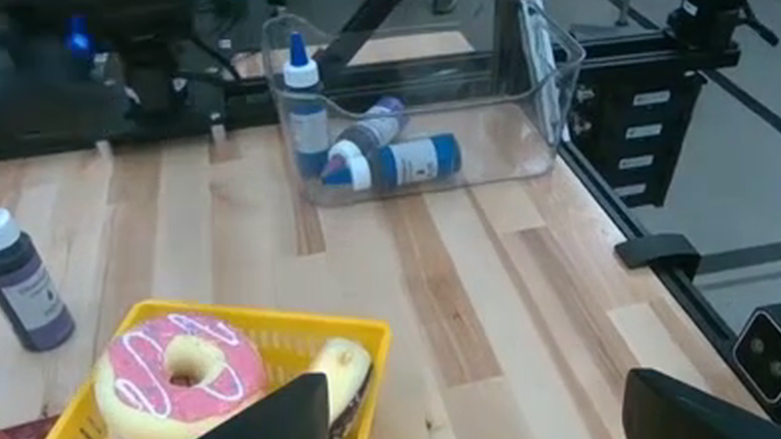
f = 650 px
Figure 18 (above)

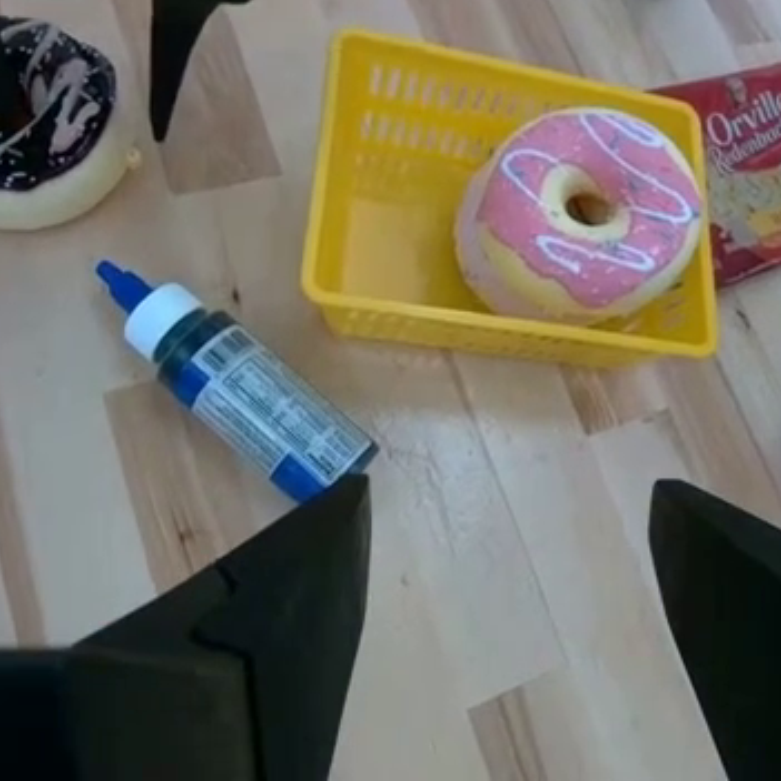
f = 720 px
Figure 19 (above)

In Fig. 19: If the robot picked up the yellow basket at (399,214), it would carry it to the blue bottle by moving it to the left in the frame.
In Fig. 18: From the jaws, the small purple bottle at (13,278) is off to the left as seen in the photo.
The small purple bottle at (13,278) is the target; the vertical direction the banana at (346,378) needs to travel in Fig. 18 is up.
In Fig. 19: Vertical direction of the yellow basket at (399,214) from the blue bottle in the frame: up
